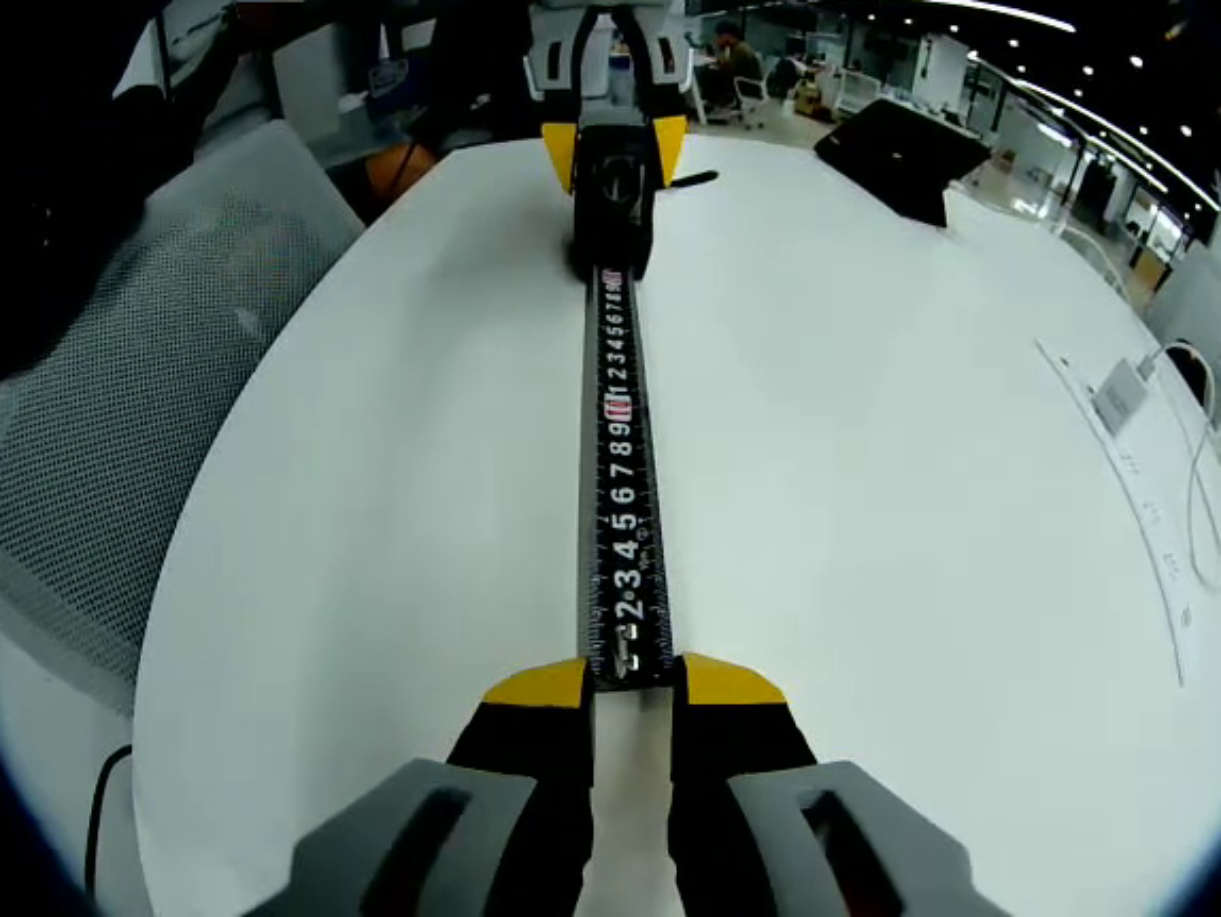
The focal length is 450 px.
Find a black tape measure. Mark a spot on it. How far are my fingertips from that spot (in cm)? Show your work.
Where the fingertips would meet: at (649, 644), depth ≈ 12.5 cm
Black tape measure: at (626, 577), depth ≈ 13.4 cm
Forward = object depth - fingertip depth = 13.4 - 12.5 = 0.9 cm
Right of the fingertips ≈ -0.7 cm
Down from the fingertips ≈ -1.9 cm
Straight-line distance = √(forward² + right² + down²) = √(0.9² + (-0.7)² + (-1.9)²) = 2.2 cm
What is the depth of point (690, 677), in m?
0.09
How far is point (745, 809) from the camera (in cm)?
4.5
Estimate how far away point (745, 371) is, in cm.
21.4
